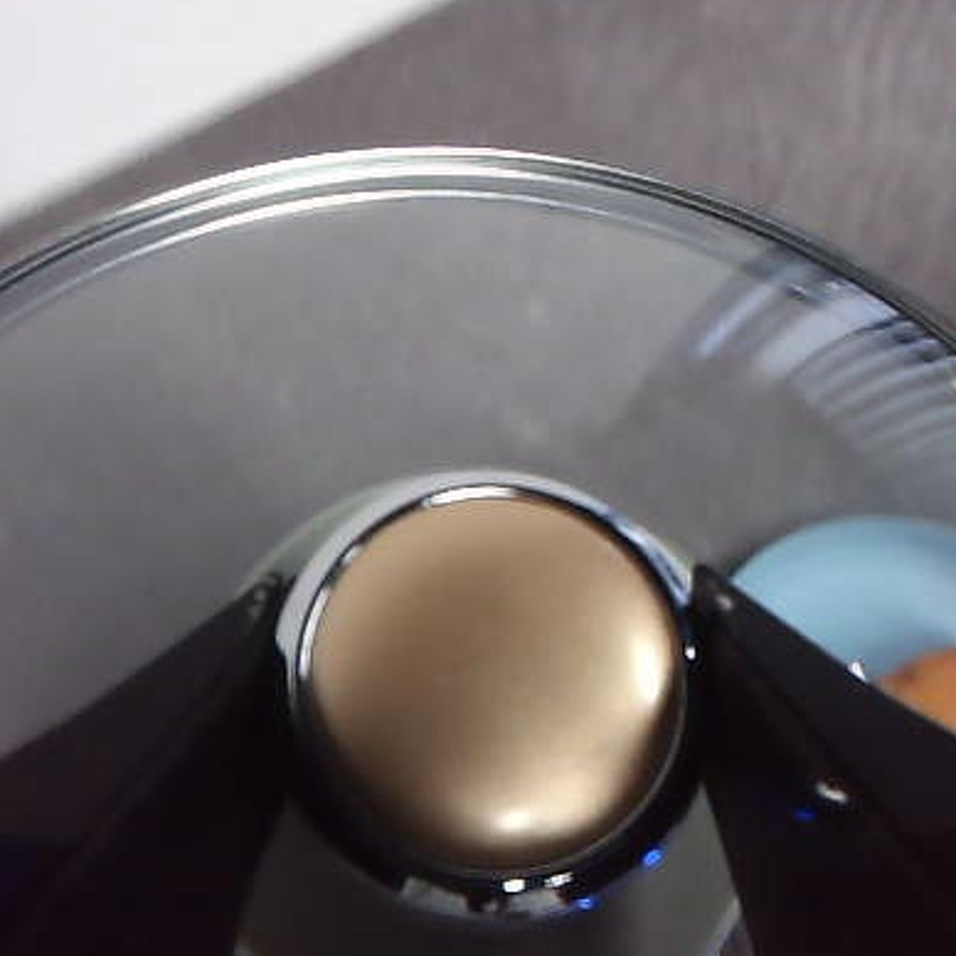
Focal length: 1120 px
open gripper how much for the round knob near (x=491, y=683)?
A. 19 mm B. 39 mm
B

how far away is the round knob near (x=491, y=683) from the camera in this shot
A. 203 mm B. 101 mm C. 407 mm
B

